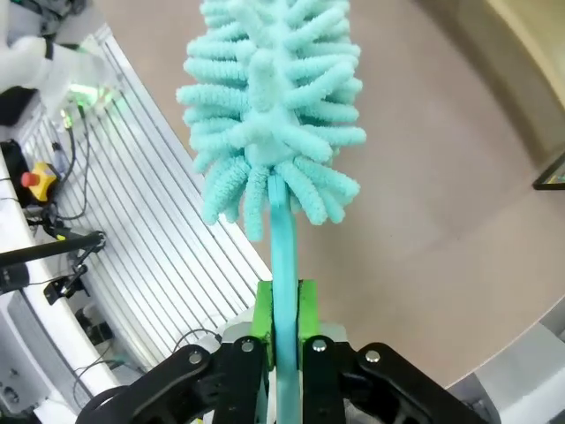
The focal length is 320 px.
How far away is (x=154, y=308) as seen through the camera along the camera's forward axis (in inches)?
27.35

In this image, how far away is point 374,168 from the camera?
44.0 cm

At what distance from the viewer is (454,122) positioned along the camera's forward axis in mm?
410

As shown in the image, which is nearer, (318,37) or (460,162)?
(318,37)

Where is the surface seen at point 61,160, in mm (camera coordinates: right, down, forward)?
(-597, -157, 704)

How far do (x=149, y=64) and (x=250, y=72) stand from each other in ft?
1.640

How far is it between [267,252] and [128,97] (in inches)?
20.34

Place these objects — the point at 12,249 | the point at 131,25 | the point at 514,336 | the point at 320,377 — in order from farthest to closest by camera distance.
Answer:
the point at 12,249
the point at 131,25
the point at 514,336
the point at 320,377

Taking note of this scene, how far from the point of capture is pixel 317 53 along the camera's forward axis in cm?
10.8

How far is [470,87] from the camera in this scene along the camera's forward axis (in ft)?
1.305

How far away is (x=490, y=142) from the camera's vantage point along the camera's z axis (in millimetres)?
401

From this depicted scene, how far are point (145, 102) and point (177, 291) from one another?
43.8 cm

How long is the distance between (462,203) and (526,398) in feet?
3.420

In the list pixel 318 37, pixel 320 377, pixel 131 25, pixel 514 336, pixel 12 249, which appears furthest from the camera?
pixel 12 249

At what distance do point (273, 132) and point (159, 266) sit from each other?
65.2 cm

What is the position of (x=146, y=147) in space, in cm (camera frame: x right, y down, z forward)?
(-30.8, -15.9, 66.0)

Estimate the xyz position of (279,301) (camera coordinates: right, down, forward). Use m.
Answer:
(-0.001, 0.031, 0.118)

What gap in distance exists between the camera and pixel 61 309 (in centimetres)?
63.5

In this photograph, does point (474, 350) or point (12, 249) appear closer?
point (474, 350)

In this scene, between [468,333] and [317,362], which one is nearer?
[317,362]

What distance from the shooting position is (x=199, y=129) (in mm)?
115

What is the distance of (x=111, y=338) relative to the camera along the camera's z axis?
0.719 meters

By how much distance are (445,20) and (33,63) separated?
77.5 centimetres
